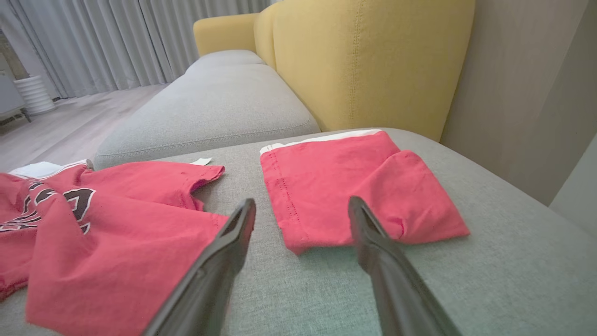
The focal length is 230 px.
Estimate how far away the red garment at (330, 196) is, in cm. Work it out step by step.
Physical size ≈ 15.4 cm
Edge pixels: (272, 206), (435, 179)
Size in pixels = √((435 − 272)² + (206 − 179)²) = 165 px
Distance from the camera = focal length × physical size / size in pixels = 230 × 15.4 / 165 = 21.5 cm
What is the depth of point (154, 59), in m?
2.945
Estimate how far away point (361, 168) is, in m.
0.227
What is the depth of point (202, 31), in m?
2.303
